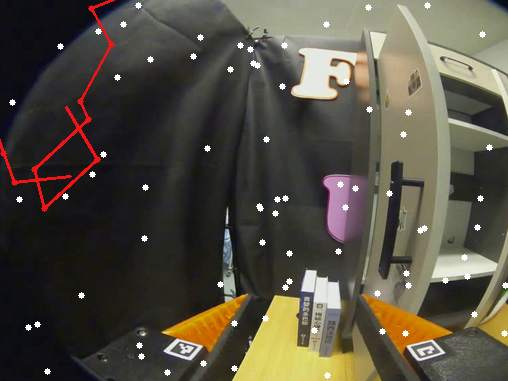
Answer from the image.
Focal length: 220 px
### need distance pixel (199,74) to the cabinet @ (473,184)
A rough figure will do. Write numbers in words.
one hundred two centimetres

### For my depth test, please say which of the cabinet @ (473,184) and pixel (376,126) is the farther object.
the cabinet @ (473,184)

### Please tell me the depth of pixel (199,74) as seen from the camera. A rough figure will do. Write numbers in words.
fifty-two centimetres

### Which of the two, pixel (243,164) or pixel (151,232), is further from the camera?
pixel (243,164)

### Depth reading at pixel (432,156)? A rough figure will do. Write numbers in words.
fifteen centimetres

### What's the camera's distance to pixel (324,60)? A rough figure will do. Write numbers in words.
sixty-nine centimetres

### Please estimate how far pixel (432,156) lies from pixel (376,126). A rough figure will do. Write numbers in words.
twenty-five centimetres

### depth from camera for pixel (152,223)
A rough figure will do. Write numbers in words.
forty-six centimetres

